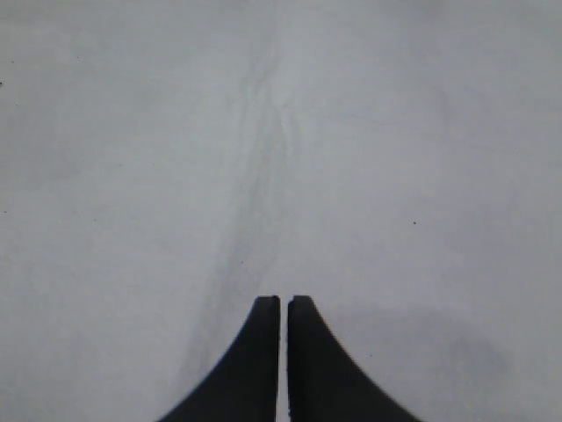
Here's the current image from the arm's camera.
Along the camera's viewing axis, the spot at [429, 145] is 28.2 centimeters out.
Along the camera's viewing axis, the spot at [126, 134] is 25.4 centimeters out.
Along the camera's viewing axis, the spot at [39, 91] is 26.5 centimeters out.
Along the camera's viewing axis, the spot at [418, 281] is 22.1 centimeters out.
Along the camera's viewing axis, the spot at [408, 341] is 20.2 centimeters out.
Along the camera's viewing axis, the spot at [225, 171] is 24.8 centimeters out.
